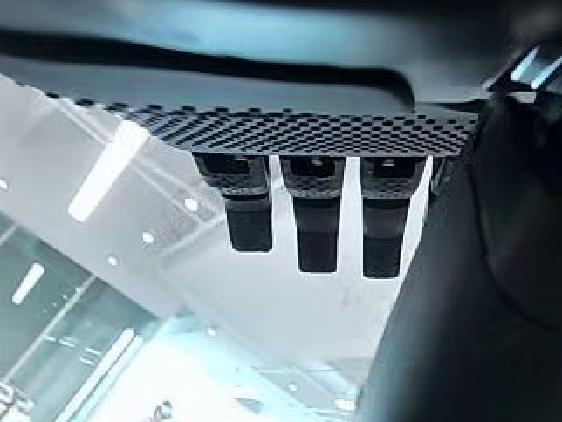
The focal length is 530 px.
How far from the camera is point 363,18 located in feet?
0.157

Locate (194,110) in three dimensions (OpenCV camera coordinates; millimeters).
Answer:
(-12, -14, 80)

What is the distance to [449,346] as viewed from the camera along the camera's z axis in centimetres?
6.0

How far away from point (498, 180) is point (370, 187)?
0.094 metres

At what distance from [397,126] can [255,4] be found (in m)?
0.040

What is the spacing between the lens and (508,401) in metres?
0.057

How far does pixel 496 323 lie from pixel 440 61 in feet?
0.095

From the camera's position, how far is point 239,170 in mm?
148

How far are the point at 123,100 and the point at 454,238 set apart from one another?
0.047 meters

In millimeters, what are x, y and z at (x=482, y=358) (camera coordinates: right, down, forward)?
(23, 17, 58)

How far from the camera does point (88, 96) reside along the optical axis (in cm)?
7.6

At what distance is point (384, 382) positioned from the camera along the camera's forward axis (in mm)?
72

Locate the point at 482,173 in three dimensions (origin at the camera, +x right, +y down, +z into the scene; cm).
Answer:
(2.3, -0.4, 5.8)

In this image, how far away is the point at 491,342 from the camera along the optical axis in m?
0.057

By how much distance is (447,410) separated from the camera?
62mm

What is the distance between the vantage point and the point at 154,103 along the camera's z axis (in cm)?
7.7

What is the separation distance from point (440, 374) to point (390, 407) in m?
0.011

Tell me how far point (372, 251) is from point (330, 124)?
0.114 m
